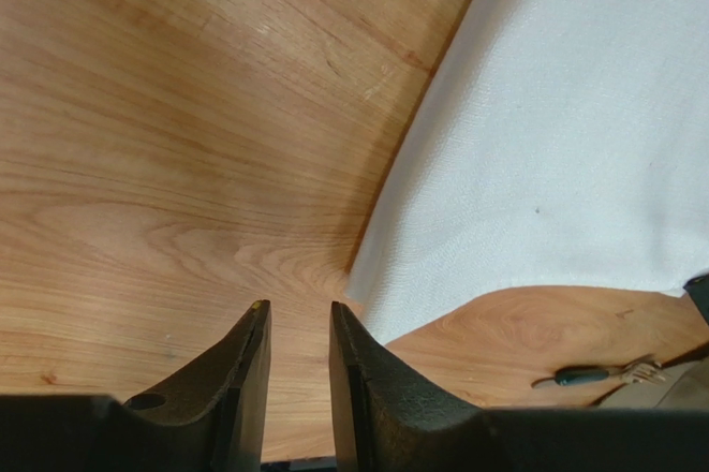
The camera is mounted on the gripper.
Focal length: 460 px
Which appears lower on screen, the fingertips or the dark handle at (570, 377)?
The dark handle at (570, 377).

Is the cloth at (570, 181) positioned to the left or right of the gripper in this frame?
right

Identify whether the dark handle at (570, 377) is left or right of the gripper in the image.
right

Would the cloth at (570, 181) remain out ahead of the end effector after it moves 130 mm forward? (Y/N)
N.

